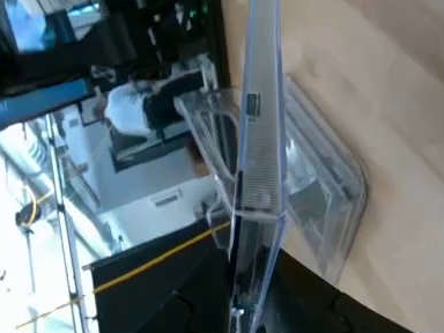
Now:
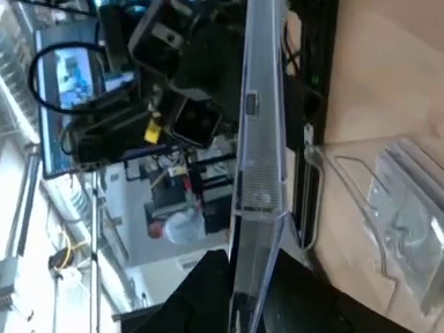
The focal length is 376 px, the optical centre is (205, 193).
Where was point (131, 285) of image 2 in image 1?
[106, 229]
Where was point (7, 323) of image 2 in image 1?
out of view
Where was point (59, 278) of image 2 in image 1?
[30, 232]
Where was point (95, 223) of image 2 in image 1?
[57, 174]
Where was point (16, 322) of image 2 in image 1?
out of view
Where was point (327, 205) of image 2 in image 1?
hidden
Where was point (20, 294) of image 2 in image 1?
out of view
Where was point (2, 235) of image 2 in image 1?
out of view
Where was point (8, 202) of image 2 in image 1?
out of view
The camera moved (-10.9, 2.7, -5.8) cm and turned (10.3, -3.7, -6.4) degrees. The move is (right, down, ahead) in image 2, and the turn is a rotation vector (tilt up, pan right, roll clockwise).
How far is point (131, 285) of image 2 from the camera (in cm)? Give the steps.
Same point in image 1: (106, 229)
Lens distortion: small
Corrected for the turn = (106, 229) rotated by (-10.3, 3.7, 6.4) degrees = (122, 288)
Parallax in x = 122 - 131 = -9 px, too small to triangulate
Estimated depth ~ 411.4 cm
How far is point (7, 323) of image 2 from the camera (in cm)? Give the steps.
Same point in image 1: out of view, so can't triangulate
Estimated depth ~ 258.9 cm
